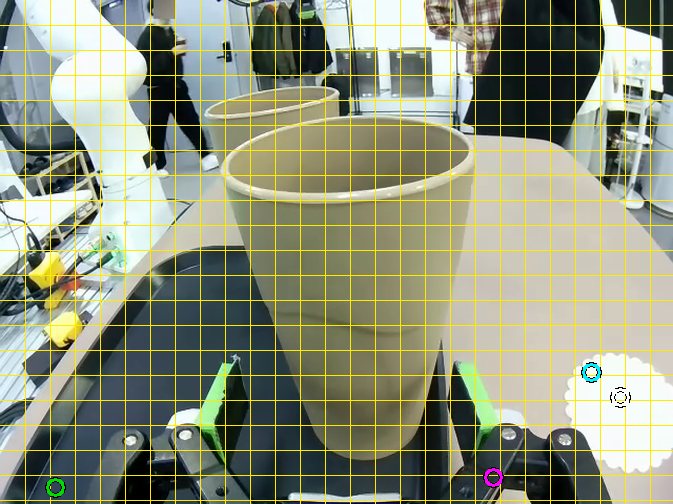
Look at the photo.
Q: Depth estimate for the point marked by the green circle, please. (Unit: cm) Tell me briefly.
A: 17.6 centimeters, roughly.
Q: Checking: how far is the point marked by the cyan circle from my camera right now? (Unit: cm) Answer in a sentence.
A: Its depth is about 19.1 centimeters.
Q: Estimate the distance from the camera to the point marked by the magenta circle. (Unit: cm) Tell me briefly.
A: Approximately 7.6 centimeters.
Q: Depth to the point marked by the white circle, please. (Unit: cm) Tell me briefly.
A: Depth: 16.9 centimeters.
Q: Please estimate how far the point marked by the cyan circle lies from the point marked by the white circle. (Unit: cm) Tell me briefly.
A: Around 2.7 centimeters, point to point.
